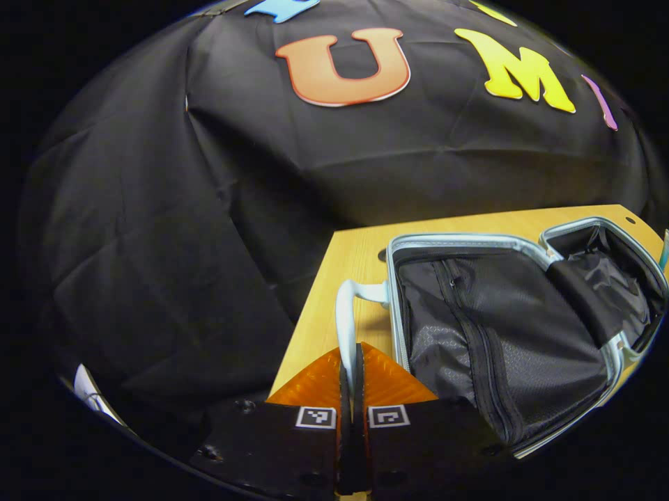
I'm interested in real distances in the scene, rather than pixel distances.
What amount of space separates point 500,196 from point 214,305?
786 mm

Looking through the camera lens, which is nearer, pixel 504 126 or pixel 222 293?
pixel 504 126

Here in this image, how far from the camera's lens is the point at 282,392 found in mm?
81

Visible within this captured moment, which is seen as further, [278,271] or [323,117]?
[278,271]

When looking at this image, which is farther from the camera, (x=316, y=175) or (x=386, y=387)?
(x=316, y=175)

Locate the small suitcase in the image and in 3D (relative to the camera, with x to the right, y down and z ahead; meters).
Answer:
(501, 334), at (0.145, 0.084, 0.142)

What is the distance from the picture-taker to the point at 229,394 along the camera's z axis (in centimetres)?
54.5

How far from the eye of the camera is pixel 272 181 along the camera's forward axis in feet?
1.617

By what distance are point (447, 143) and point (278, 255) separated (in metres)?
0.518

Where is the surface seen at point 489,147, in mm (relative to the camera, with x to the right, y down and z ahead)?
(330, -261, 349)

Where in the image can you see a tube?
[667,243]

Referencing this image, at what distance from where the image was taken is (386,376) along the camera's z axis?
3.66 inches

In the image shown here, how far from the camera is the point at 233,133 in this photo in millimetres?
434

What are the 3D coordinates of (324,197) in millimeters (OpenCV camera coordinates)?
(-24, -137, 497)

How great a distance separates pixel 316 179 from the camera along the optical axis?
0.473 meters

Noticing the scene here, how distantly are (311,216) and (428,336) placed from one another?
1.408 ft

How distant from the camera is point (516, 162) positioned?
345 mm

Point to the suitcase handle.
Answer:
(344, 314)

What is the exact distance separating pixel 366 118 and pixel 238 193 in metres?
0.360

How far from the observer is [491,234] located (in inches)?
9.66

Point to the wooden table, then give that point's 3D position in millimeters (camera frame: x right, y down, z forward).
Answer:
[355, 257], at (39, 15, 410)
